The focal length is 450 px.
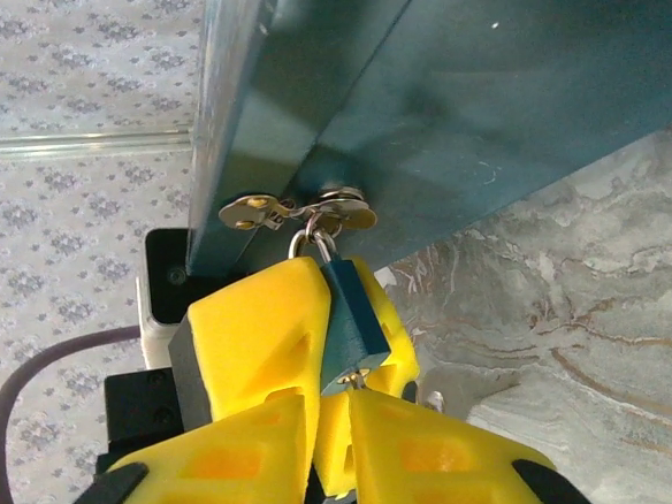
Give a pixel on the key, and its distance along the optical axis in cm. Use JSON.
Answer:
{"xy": [353, 379], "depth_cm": 10.2}

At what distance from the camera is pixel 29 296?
69.8 centimetres

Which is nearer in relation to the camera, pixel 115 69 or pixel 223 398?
pixel 223 398

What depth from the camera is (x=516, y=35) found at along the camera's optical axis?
54mm

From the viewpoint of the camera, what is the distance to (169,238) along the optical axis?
180 millimetres

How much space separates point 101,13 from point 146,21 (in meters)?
0.055

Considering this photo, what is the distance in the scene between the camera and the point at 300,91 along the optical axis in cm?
6.1

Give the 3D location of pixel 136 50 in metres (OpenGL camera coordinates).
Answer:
(-0.287, 0.291, -0.630)

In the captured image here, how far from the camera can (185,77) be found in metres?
0.717

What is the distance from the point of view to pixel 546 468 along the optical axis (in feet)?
0.205

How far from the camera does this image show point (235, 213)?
10.4 cm

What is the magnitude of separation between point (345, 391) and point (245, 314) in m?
0.031

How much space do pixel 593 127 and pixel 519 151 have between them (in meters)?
0.012

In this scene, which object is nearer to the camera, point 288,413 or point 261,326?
point 288,413

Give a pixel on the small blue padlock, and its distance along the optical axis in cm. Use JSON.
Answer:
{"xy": [352, 313], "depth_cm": 9.8}

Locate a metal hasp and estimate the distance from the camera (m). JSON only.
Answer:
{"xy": [299, 212], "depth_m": 0.108}

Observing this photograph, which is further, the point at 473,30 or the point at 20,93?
the point at 20,93

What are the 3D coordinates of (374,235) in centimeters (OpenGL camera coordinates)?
(1.2, 0.5, -13.6)

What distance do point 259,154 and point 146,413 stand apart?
10.6cm

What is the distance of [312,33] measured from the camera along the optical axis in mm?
50

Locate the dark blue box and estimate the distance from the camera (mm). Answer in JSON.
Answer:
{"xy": [450, 83], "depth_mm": 63}
